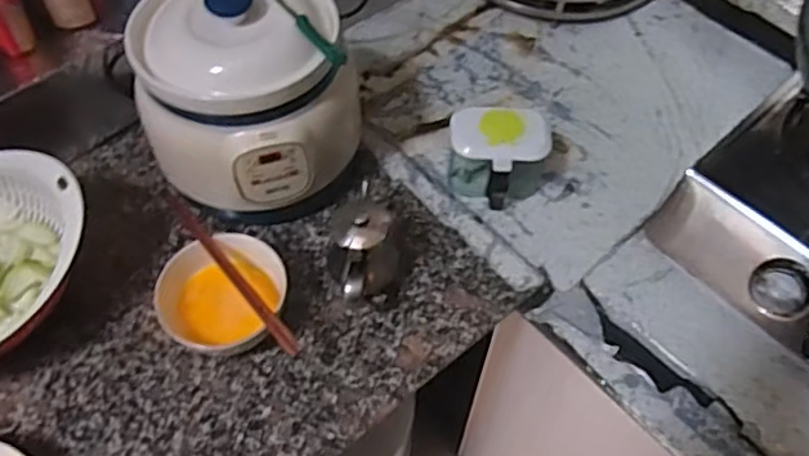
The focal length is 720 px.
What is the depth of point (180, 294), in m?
0.72
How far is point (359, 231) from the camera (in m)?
0.71
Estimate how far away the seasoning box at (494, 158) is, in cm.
86.1
